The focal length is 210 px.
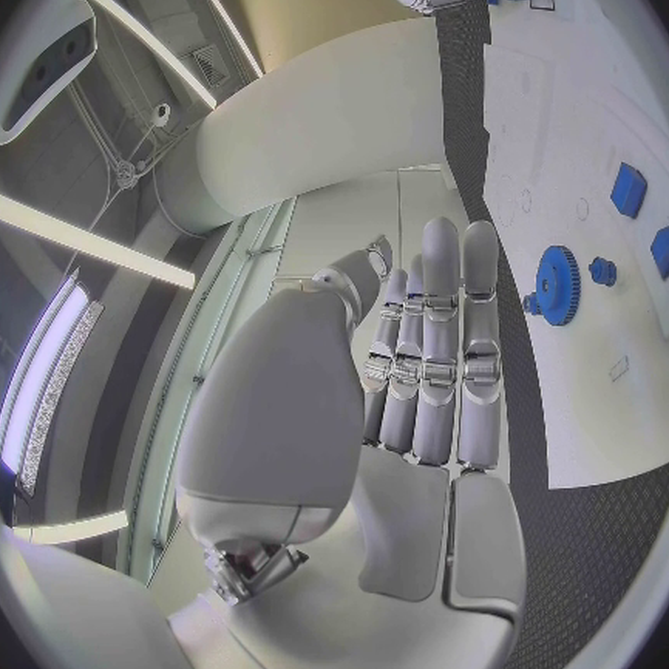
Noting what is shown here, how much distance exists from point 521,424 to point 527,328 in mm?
107

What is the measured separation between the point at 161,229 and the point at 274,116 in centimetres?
133.6

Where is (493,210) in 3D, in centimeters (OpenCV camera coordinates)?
(25.8, -15.8, 25.9)

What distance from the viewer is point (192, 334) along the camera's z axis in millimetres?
1319

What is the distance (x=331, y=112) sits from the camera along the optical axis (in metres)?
0.774

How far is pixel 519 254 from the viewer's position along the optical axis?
19.7cm

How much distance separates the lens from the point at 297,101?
769mm

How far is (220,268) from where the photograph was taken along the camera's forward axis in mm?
1652

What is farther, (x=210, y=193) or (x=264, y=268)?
(x=264, y=268)

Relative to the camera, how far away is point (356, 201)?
140.4cm

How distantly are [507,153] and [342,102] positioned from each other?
881 mm

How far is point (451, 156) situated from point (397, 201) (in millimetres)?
871

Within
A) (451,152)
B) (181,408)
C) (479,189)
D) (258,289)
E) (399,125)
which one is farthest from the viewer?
(258,289)

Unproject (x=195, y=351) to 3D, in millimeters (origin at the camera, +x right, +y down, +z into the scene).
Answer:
(-1003, 106, 1329)

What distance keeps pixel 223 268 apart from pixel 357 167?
52.34 inches

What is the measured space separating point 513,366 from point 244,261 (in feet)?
7.142

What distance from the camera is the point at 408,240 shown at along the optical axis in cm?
110.1

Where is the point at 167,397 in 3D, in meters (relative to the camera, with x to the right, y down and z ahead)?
(-1.055, 0.331, 1.072)

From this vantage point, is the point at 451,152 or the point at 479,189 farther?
the point at 451,152

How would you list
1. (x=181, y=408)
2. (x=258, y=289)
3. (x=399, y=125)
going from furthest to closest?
1. (x=258, y=289)
2. (x=181, y=408)
3. (x=399, y=125)

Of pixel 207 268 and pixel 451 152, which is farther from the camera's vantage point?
pixel 207 268

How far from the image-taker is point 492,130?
0.197 m

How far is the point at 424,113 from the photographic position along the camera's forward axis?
27.67 inches
